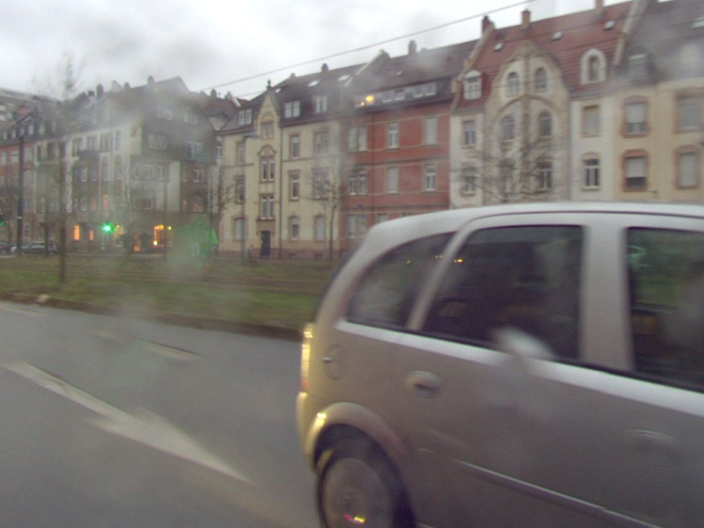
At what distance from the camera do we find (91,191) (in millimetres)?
79887

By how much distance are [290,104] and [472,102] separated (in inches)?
767

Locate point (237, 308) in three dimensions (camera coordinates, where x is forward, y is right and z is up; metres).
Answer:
(10.63, -1.84, -0.69)

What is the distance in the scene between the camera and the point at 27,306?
12858 millimetres

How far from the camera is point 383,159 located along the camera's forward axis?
50.4m

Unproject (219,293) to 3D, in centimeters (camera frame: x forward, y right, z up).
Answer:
(1264, -254, -54)

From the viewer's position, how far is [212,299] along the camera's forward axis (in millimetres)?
11386

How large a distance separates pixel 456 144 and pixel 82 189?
54194 mm

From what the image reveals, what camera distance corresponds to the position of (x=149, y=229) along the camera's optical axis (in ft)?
250

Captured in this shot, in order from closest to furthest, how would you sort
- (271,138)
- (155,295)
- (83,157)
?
(155,295)
(271,138)
(83,157)

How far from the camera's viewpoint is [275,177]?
5847 centimetres

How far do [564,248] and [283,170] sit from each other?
56.9m

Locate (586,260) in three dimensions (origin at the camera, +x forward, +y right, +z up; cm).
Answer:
(212, 81, 1)

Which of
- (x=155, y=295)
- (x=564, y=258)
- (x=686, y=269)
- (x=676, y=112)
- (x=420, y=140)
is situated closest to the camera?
(x=686, y=269)

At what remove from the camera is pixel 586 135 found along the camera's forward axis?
3902cm

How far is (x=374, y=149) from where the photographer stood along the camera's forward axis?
50.9 metres

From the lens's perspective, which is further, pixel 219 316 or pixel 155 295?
pixel 155 295

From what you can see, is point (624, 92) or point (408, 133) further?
point (408, 133)

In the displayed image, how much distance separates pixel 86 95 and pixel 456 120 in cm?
3294

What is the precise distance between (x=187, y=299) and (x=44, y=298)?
13.5ft

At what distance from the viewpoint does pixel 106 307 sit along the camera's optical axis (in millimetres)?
12268

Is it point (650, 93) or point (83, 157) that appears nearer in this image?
point (650, 93)

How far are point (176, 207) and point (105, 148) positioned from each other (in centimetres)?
1096
